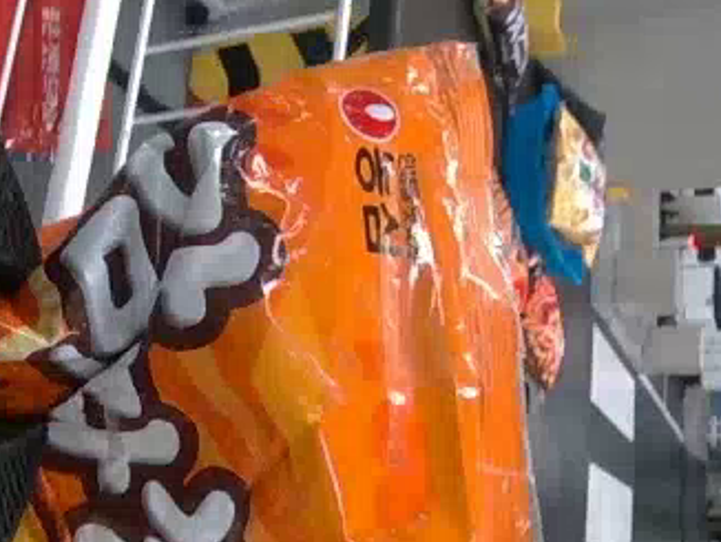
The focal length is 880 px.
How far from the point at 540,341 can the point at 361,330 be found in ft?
4.063

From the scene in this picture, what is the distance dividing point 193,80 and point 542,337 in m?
1.033

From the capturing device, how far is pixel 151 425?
6.43 inches

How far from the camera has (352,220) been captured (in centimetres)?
16.4

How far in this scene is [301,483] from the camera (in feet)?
0.515

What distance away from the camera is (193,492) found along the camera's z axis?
163 mm

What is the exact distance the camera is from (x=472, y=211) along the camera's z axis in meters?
0.184

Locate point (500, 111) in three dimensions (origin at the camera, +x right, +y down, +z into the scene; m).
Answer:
(0.217, -0.246, 1.387)

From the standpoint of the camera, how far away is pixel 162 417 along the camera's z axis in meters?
0.163

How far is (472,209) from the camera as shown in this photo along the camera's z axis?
184mm

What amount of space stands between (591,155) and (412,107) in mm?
1311

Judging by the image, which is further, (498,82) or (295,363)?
(498,82)

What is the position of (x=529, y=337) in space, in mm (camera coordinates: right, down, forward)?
(257, 103, 1339)

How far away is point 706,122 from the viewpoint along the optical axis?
177.8 centimetres

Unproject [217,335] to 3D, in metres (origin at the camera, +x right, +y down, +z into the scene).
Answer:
(-0.026, 0.012, 0.157)

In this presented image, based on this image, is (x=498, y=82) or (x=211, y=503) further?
(x=498, y=82)

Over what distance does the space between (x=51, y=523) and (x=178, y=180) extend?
2.91 inches

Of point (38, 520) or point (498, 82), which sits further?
point (498, 82)

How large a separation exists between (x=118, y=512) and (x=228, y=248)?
0.058 m

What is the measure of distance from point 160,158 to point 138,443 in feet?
0.180

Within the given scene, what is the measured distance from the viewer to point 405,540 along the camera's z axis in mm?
163
